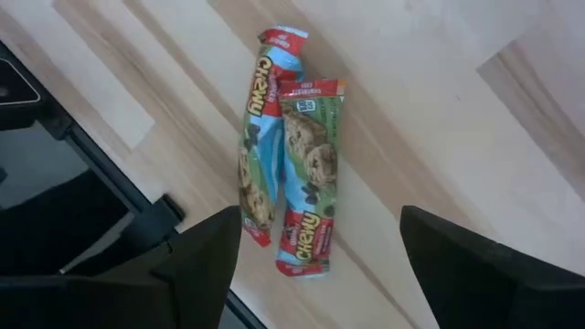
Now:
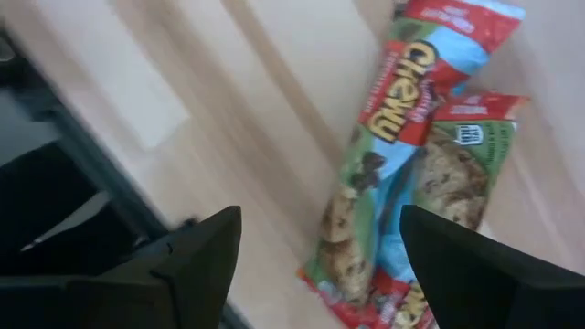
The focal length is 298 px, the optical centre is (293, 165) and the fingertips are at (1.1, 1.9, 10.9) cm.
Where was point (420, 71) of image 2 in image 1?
[265, 73]
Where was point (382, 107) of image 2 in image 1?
[252, 96]
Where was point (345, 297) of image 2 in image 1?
[257, 224]
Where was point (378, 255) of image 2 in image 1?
[285, 198]
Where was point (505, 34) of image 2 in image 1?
[301, 47]
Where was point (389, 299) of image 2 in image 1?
[294, 227]
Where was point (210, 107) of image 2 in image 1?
[167, 115]
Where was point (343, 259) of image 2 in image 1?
[250, 197]
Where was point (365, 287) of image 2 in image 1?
[266, 215]
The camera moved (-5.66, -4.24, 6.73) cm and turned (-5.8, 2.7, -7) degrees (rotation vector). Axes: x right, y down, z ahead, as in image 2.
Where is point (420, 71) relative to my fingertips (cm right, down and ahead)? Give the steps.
In image 1: (265, 73)
Lens distortion: small
Corrected for the turn = (265, 73) rotated by (5.8, -2.7, 7) degrees = (263, 35)
Shift in x = 263 - 420 = -157 px
Pixels from centre = 263 - 293 = -30 px
Depth = (focal length * move right - pixels from centre * move ahead) / shift = (298 * (-5.66) - (-30) * 6.73) / (-157) = (-1686.68 - (-201.9)) / (-157) = -1484.78 / (-157) = 9.5 cm
Right of the camera = (x - centre x) * depth / focal length = (420 - 293) * 9.5 / 298 = 4.0 cm
Down from the camera = (y - centre y) * depth / focal length = (71 - 165) * 9.5 / 298 = -3.0 cm
Offset = (right, down, depth) - fingertips = (4.0, -3.0, 9.5) - (1.1, 1.9, 10.9) = (2.9, -4.9, -1.4) cm
If I closed now, would that point be between the fingertips? no
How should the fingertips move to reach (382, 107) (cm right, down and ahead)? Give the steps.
In image 1: (252, 96)
Lens distortion: small
Corrected for the turn = (252, 96) rotated by (5.8, -2.7, 7) degrees = (247, 57)
Shift in x = 247 - 382 = -135 px
Pixels from centre = 247 - 293 = -46 px
Depth = (focal length * move right - pixels from centre * move ahead) / shift = (298 * (-5.66) - (-46) * 6.73) / (-135) = (-1686.68 - (-309.58)) / (-135) = -1377.1 / (-135) = 10.2 cm
Right of the camera = (x - centre x) * depth / focal length = (382 - 293) * 10.2 / 298 = 3.0 cm
Down from the camera = (y - centre y) * depth / focal length = (107 - 165) * 10.2 / 298 = -2.0 cm
Offset = (right, down, depth) - fingertips = (3.0, -2.0, 10.2) - (1.1, 1.9, 10.9) = (1.9, -3.9, -0.7) cm
If I closed now, would that point be between the fingertips? no
